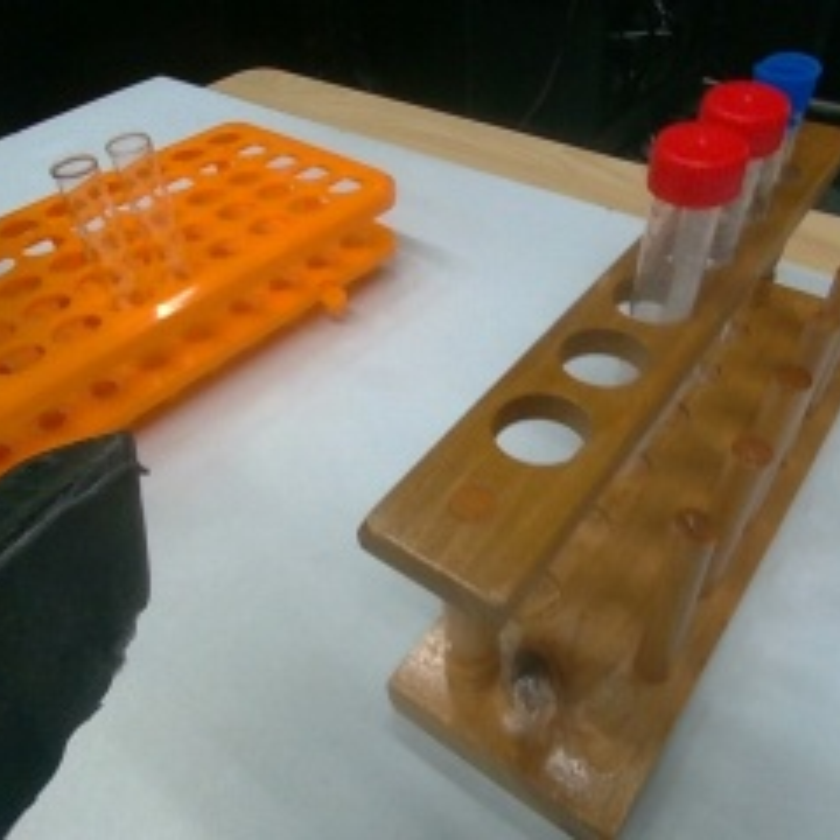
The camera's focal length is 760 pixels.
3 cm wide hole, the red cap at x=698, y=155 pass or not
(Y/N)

Y.

